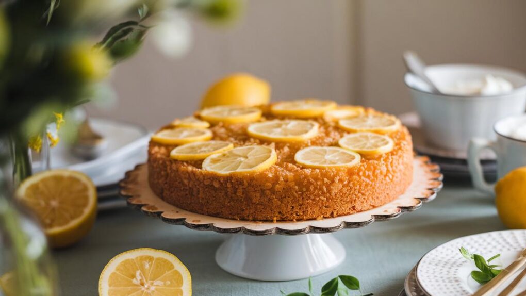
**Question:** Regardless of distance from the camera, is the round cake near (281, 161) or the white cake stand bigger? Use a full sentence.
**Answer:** When the round cake near (281, 161) is compared to the white cake stand, the one with the greater longest dimension is the white cake stand.

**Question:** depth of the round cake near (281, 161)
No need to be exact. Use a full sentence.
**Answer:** Seen from the camera, the round cake near (281, 161) lies at a depth of 0.82 m.

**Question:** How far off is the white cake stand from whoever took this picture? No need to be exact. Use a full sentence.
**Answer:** The distance from the camera to the white cake stand is 0.82 m.

